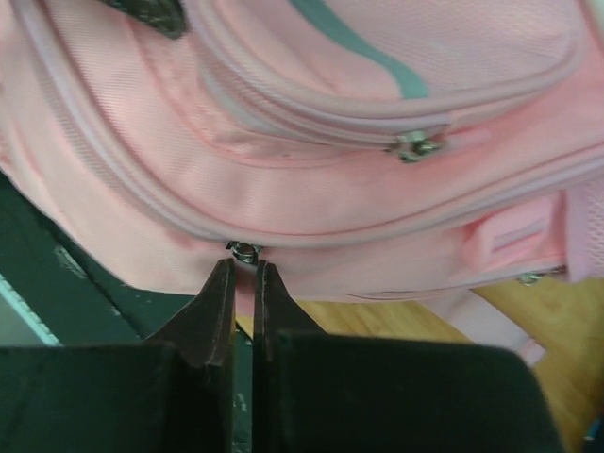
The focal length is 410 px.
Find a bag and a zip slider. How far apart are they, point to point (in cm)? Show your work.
Bag: at (390, 142), depth ~ 11.5 cm
Zip slider: at (415, 146), depth ~ 11.8 cm
Offset in the image plane ~ 0.9 cm
Depth offset = 11.8 - 11.5 = 0.3 cm
Straight-line distance = sqrt(offset in the image plane**2 + depth offset**2) = sqrt(0.9**2 + 0.3**2) = 0.9 cm
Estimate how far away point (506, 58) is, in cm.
12.5
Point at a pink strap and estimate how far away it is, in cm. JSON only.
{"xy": [460, 307], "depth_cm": 26.6}
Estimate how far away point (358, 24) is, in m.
0.121
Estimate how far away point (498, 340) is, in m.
0.266
